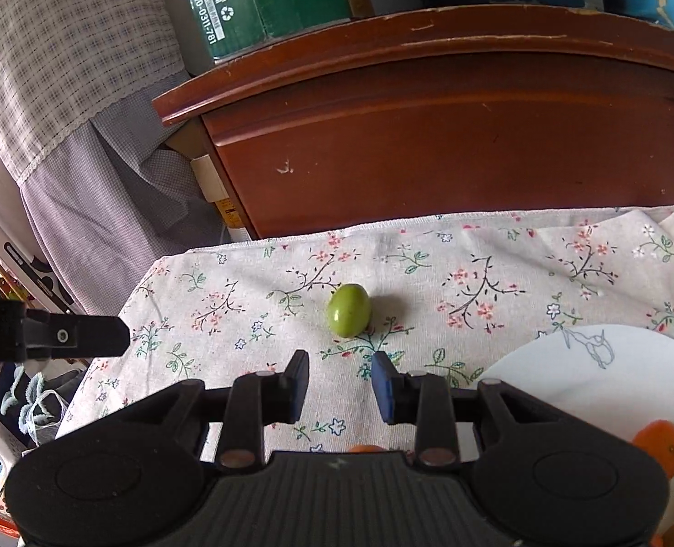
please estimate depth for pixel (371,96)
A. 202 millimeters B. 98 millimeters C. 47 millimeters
A
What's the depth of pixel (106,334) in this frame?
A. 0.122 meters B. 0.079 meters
A
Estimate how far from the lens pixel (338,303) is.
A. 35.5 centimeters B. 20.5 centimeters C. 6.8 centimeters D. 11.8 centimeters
B
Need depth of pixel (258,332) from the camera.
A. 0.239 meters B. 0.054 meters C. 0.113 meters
A
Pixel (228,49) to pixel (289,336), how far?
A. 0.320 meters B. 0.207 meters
B
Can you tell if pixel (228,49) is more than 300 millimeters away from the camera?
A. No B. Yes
A
